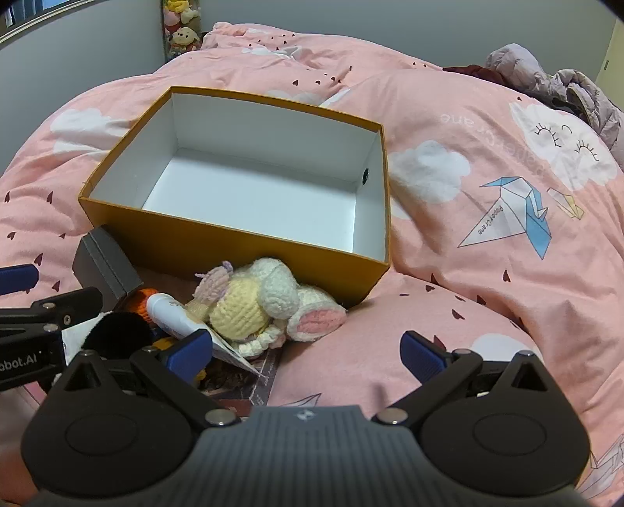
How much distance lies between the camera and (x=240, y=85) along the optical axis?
418 millimetres

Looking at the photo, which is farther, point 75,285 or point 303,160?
point 303,160

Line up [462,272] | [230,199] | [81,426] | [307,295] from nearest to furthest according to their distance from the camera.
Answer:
[81,426] < [307,295] < [462,272] < [230,199]

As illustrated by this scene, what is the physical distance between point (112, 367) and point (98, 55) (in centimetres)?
176.7

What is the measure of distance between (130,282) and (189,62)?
71.7 centimetres

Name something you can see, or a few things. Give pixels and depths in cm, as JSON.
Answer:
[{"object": "white tube", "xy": [172, 315], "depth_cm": 20.8}, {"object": "crocheted doll", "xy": [250, 306], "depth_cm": 21.0}, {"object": "soft pink duvet", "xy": [468, 273], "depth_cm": 28.4}]

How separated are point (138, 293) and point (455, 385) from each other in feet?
0.913

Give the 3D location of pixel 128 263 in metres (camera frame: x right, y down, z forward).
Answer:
(-0.164, 0.001, 0.233)

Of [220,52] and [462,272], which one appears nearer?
[462,272]

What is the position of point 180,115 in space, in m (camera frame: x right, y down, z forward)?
(-0.180, -0.209, 0.351)

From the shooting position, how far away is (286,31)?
2.615 feet

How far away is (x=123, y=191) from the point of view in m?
0.281

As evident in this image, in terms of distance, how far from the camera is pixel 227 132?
37.4cm

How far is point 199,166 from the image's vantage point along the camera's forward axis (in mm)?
390

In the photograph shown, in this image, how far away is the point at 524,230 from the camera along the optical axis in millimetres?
263

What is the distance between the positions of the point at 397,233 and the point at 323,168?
14.7cm

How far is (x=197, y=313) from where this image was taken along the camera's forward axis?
0.708 ft

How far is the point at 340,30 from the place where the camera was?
144.8cm
